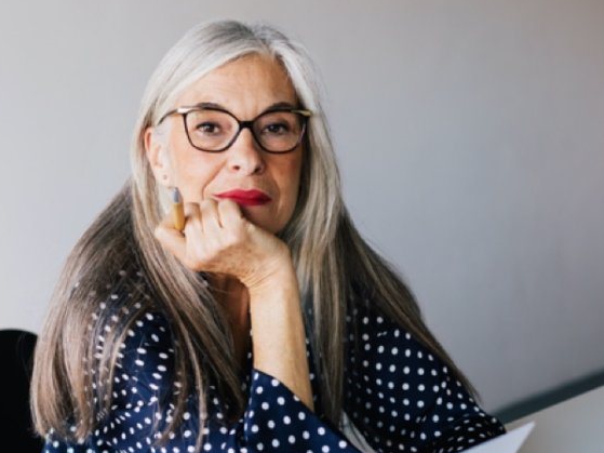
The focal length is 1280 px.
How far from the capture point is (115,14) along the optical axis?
10.3 feet

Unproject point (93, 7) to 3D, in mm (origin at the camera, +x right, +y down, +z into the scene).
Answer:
(-496, -523, 3102)

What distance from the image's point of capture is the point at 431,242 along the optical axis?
410 centimetres

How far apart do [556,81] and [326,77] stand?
3.93 feet

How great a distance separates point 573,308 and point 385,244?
1154mm

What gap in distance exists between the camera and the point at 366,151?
12.6 feet

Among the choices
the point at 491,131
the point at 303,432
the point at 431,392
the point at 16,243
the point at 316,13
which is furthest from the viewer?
the point at 491,131

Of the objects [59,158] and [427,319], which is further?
[427,319]

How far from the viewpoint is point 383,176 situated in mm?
3904

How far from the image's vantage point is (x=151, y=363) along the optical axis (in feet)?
5.27

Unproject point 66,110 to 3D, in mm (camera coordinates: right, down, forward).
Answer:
(-556, -273, 3071)

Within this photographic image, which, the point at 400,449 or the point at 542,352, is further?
the point at 542,352

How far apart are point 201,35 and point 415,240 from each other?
2.37 metres

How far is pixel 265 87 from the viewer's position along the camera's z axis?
1.74 metres

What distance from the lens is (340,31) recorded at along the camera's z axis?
3728 mm

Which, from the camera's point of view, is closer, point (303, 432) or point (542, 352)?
point (303, 432)

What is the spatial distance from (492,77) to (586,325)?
1.15 m

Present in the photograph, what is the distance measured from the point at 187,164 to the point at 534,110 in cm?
293

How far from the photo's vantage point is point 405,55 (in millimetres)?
3948

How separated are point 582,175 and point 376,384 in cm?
302

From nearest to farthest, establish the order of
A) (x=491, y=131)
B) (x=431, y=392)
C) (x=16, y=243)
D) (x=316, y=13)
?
(x=431, y=392) < (x=16, y=243) < (x=316, y=13) < (x=491, y=131)

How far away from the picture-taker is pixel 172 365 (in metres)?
1.61

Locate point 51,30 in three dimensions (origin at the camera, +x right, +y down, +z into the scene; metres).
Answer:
(-0.58, -0.45, 3.03)
